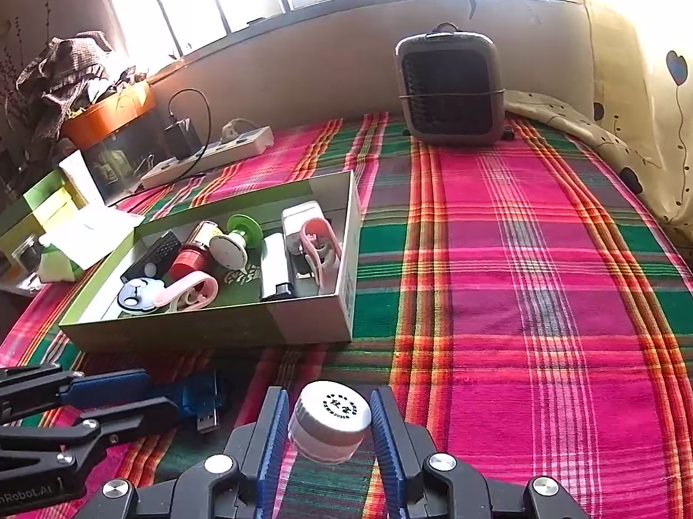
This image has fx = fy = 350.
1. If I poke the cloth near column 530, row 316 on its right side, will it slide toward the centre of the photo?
Yes.
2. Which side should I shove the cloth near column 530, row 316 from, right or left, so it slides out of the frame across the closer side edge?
Left.
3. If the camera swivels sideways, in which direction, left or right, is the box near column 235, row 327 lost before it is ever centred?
Right.
